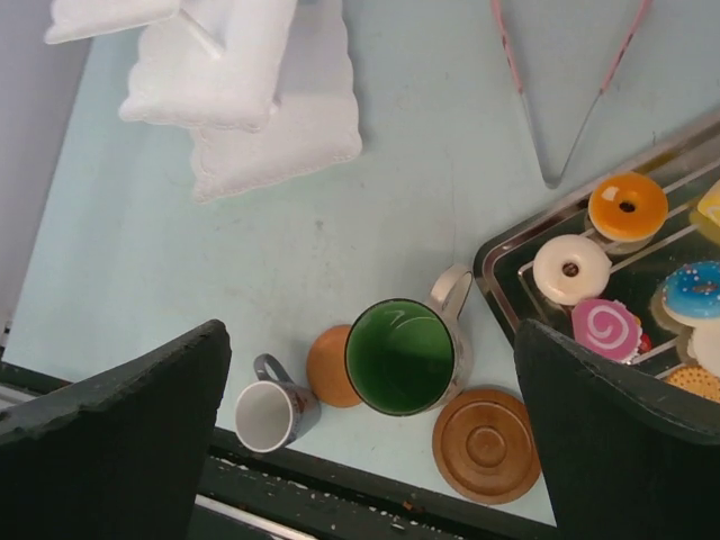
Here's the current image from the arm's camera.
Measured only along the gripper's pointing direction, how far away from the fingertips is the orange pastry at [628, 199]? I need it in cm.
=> 26.4 cm.
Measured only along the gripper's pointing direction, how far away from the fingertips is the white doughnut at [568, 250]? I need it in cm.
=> 23.0 cm.
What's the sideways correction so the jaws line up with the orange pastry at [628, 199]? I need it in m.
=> Right by 0.246 m.
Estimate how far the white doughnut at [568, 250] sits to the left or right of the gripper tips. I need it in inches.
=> Right by 7.5 in.
